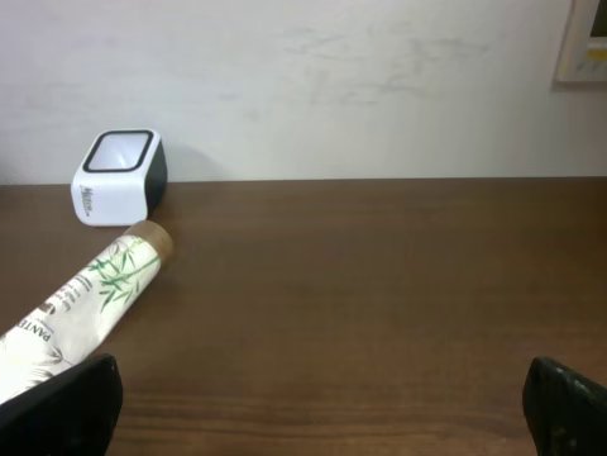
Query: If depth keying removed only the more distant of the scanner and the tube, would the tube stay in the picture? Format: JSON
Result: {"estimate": "yes"}
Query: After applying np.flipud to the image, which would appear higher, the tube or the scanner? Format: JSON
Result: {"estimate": "the tube"}
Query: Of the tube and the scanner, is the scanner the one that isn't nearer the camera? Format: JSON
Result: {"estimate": "yes"}
